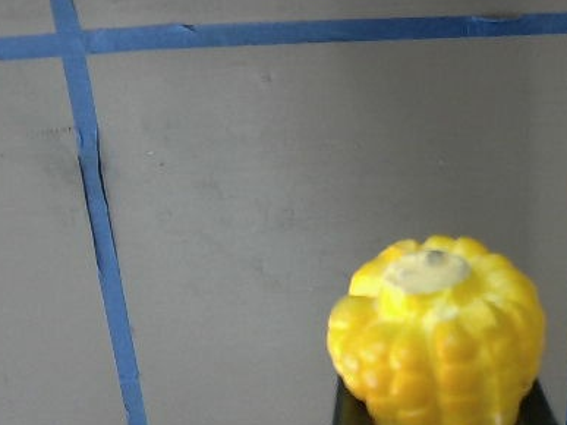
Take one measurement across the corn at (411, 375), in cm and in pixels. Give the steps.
Real size: about 3.9 cm
Opposite edges: (339, 375), (535, 375)
Size in pixels = 535 - 339 = 196 px
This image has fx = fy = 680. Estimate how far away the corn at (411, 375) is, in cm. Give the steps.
Distance from the camera = focal length * real size / size in pixels = 680 * 3.9 / 196 = 13.5 cm
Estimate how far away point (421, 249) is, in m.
0.152
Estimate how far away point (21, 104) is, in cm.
29.9
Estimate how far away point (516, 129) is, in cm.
32.3
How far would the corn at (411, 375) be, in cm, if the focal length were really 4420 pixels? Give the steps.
Distance from the camera = focal length * real size / size in pixels = 4420 * 3.9 / 196 = 87.9 cm
